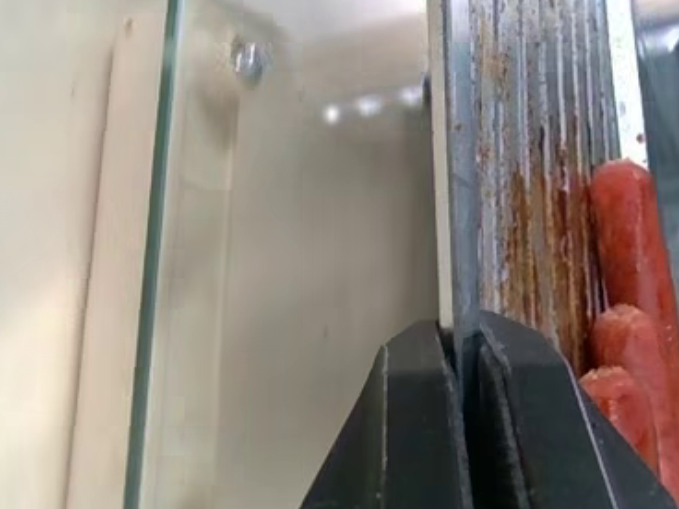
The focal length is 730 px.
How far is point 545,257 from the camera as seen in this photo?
0.467ft

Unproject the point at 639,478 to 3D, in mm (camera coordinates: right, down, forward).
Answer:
(27, 20, 63)

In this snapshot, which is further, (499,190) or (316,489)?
(499,190)

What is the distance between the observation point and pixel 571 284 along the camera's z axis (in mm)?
152

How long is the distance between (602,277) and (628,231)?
0.012 m

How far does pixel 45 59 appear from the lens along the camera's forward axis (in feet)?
0.568

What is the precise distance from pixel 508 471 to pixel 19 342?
0.120 metres

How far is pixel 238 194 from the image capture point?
0.708 feet

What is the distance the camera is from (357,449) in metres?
0.070

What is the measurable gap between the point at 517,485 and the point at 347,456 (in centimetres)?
1.6

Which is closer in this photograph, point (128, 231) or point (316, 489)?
point (316, 489)

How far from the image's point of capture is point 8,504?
5.72 inches

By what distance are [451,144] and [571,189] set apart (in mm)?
78

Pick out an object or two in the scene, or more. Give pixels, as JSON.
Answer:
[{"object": "lowered door", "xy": [170, 168]}]

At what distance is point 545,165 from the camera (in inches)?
5.94

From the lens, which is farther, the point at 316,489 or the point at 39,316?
the point at 39,316

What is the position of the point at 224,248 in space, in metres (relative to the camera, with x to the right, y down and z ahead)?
(-0.032, -0.002, 0.206)

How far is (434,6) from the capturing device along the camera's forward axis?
102mm
